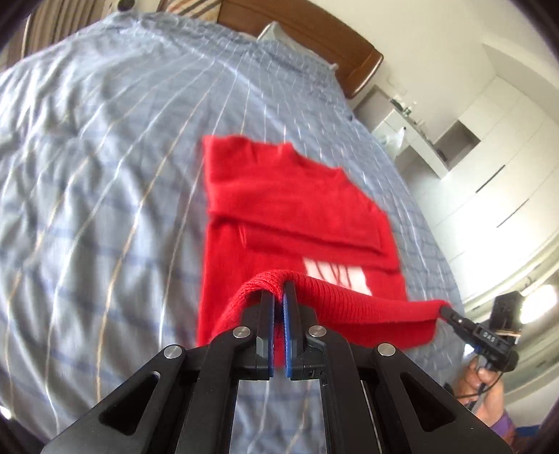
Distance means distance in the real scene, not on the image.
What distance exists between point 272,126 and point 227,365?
482mm

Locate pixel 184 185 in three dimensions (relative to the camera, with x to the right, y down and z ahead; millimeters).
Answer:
(-112, -50, 245)

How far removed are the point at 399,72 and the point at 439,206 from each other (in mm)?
1460

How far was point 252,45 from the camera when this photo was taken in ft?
3.100

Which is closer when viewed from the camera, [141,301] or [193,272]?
[141,301]

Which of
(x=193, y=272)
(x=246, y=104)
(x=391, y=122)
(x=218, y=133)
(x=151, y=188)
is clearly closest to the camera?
(x=193, y=272)

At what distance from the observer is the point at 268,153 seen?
368mm

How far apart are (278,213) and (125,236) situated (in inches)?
6.96

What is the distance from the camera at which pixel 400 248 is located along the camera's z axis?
1.509ft

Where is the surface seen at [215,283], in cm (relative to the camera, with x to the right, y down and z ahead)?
(-5.7, 5.1, 19.0)

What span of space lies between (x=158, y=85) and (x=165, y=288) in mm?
395

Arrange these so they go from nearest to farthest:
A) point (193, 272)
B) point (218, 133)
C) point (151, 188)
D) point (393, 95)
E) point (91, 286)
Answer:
point (91, 286) → point (193, 272) → point (151, 188) → point (218, 133) → point (393, 95)

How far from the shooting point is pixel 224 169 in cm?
27.4

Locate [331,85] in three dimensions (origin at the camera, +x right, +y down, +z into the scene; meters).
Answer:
(0.338, -0.917, 1.208)

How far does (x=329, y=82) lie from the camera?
1.214 metres

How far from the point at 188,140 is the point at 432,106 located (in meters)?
2.646

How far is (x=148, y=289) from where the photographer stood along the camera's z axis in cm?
15.7

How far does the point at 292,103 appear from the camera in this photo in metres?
0.667

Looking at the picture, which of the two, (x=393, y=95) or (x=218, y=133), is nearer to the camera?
(x=218, y=133)

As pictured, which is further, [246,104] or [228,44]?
[228,44]

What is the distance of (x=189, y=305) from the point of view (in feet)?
0.564

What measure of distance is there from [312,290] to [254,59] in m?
1.118

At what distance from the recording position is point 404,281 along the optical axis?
376 mm
